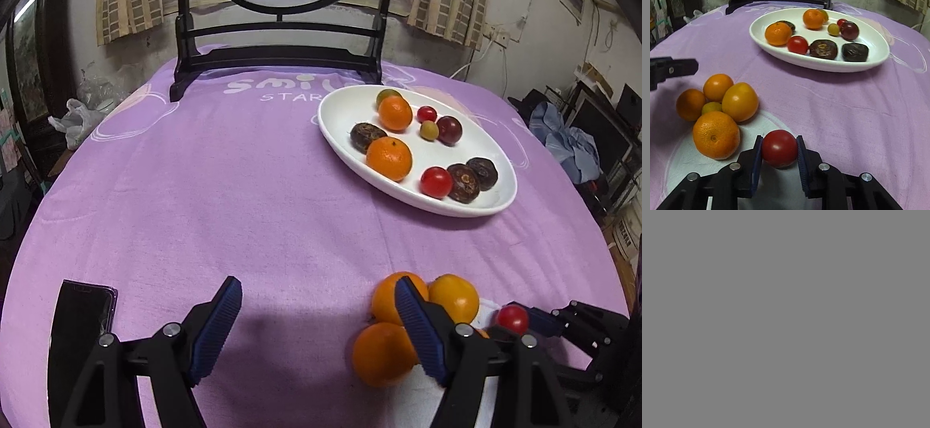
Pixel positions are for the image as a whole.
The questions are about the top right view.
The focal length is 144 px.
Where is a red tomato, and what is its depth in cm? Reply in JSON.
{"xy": [779, 148], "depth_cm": 10.2}
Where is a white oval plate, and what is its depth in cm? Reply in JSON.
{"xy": [825, 66], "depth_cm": 15.1}
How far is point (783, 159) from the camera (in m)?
0.101
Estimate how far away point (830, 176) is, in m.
0.068
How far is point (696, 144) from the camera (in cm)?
10.6
